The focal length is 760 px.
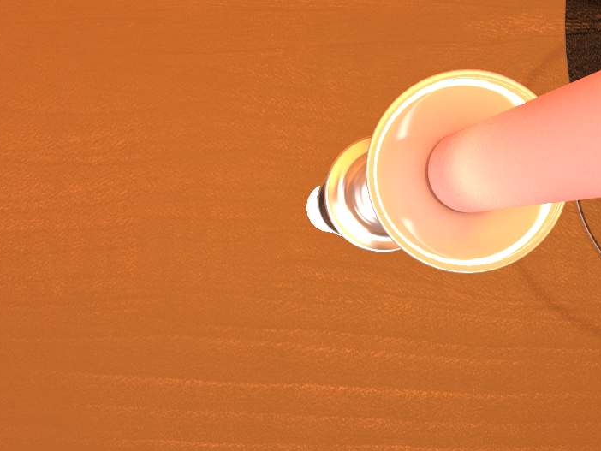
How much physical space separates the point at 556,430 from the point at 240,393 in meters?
0.12

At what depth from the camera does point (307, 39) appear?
282 millimetres

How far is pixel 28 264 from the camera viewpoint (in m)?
0.28

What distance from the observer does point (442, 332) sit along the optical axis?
28 centimetres

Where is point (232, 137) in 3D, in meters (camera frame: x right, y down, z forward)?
(-0.03, -0.03, 0.28)

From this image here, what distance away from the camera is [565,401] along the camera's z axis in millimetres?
284

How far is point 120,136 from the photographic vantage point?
0.92ft

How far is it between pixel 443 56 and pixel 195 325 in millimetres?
136

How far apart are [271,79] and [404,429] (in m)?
0.14

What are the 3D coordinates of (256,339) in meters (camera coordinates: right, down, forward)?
(-0.02, 0.04, 0.28)

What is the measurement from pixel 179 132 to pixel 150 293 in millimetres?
61

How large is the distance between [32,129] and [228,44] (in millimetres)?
79

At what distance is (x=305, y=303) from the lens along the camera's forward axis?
0.28 metres

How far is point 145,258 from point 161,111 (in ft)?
0.18

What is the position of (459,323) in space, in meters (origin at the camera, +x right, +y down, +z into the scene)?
(0.06, 0.04, 0.28)

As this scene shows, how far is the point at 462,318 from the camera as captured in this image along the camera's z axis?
0.93 feet

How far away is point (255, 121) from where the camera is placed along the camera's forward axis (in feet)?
0.92

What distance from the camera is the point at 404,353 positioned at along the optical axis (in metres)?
0.28
